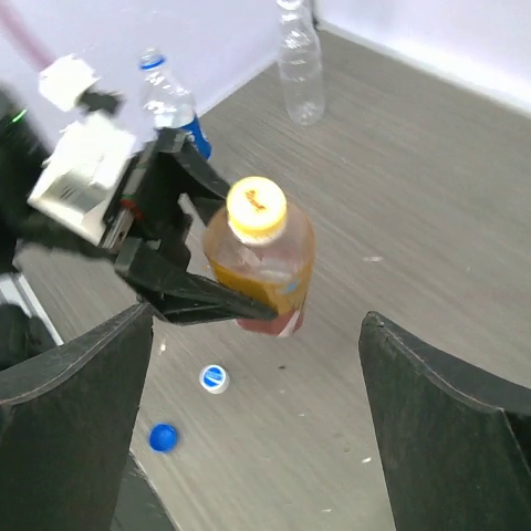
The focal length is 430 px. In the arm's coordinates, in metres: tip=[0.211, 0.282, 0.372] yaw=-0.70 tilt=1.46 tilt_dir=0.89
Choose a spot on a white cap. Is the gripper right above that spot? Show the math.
White cap: at (214, 378)
Going straight down, the gripper lands at: (332, 472)
Offset right in the picture ≈ -0.128 m
Offset up in the picture ≈ 0.100 m
Picture right, in the arm's axes = (cos(yaw), sin(yaw)) = (cos(-0.70), sin(-0.70)) = (0.765, -0.644)
Picture up, in the arm's axes = (-sin(yaw), cos(yaw)) = (0.644, 0.765)
Move = offset right × picture right + offset up × picture up = -0.128 × (0.765, -0.644) + 0.100 × (0.644, 0.765) = (-0.034, 0.159) m
New position = tip + move = (0.211, 0.282) + (-0.034, 0.159) = (0.177, 0.441) m
Length of the move = √((-0.034)² + 0.159²) = 0.163 m
Lined up (within 0.02 m)? 0.163 ≥ 0.02, so no
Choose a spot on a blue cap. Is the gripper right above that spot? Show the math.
Blue cap: at (163, 436)
Going straight down, the gripper lands at: (332, 472)
Offset right in the picture ≈ -0.186 m
Offset up in the picture ≈ 0.041 m
Picture right, in the arm's axes = (cos(yaw), sin(yaw)) = (cos(-0.70), sin(-0.70)) = (0.765, -0.644)
Picture up, in the arm's axes = (-sin(yaw), cos(yaw)) = (0.644, 0.765)
Move = offset right × picture right + offset up × picture up = -0.186 × (0.765, -0.644) + 0.041 × (0.644, 0.765) = (-0.116, 0.151) m
New position = tip + move = (0.211, 0.282) + (-0.116, 0.151) = (0.095, 0.433) m
Length of the move = √((-0.116)² + 0.151²) = 0.190 m
Lined up (within 0.02 m)? 0.190 ≥ 0.02, so no
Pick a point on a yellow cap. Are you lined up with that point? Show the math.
Yellow cap: at (256, 204)
Going straight down, the gripper lands at: (332, 472)
Offset right in the picture ≈ -0.008 m
Offset up in the picture ≈ 0.081 m
Picture right, in the arm's axes = (cos(yaw), sin(yaw)) = (cos(-0.70), sin(-0.70)) = (0.765, -0.644)
Picture up, in the arm's axes = (-sin(yaw), cos(yaw)) = (0.644, 0.765)
Move = offset right × picture right + offset up × picture up = -0.008 × (0.765, -0.644) + 0.081 × (0.644, 0.765) = (0.046, 0.067) m
New position = tip + move = (0.211, 0.282) + (0.046, 0.067) = (0.257, 0.349) m
Length of the move = √(0.046² + 0.067²) = 0.081 m
Lined up (within 0.02 m)? 0.081 ≥ 0.02, so no
